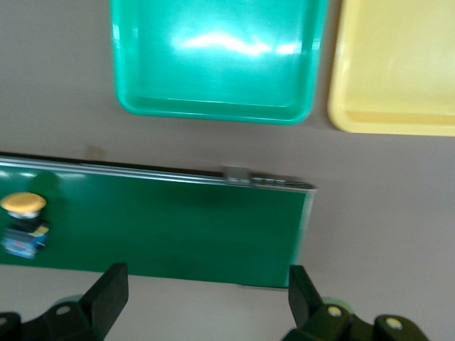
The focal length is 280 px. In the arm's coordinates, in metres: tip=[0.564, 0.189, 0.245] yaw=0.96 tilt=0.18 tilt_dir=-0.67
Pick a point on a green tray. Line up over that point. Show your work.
Green tray: pixel (210, 60)
Where the gripper would land: (221, 162)
Gap right in the picture: about -0.013 m
Gap up in the picture: about 0.140 m
Picture right, in the arm's axes = (cos(yaw), sin(yaw)) = (cos(0.96), sin(0.96)) = (0.574, 0.819)
Picture up, in the arm's axes = (-sin(yaw), cos(yaw)) = (-0.819, 0.574)
Move = gap right * picture right + gap up * picture up = -0.013 * (0.574, 0.819) + 0.140 * (-0.819, 0.574) = (-0.122, 0.070) m
Target = tip + move = (0.564, 0.189) + (-0.122, 0.070) = (0.442, 0.259) m
Length of the move = sqrt((-0.122)^2 + 0.070^2) = 0.141 m
Already lined up (within 0.02 m)? 0.141 >= 0.02, so no
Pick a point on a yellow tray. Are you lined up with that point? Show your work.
Yellow tray: pixel (392, 87)
Where the gripper would land: (221, 162)
Gap right in the picture: about 0.231 m
Gap up in the picture: about 0.106 m
Picture right, in the arm's axes = (cos(yaw), sin(yaw)) = (cos(0.96), sin(0.96)) = (0.574, 0.819)
Picture up, in the arm's axes = (-sin(yaw), cos(yaw)) = (-0.819, 0.574)
Move = gap right * picture right + gap up * picture up = 0.231 * (0.574, 0.819) + 0.106 * (-0.819, 0.574) = (0.046, 0.250) m
Target = tip + move = (0.564, 0.189) + (0.046, 0.250) = (0.610, 0.439) m
Length of the move = sqrt(0.046^2 + 0.250^2) = 0.254 m
Lined up (within 0.02 m)? 0.254 >= 0.02, so no
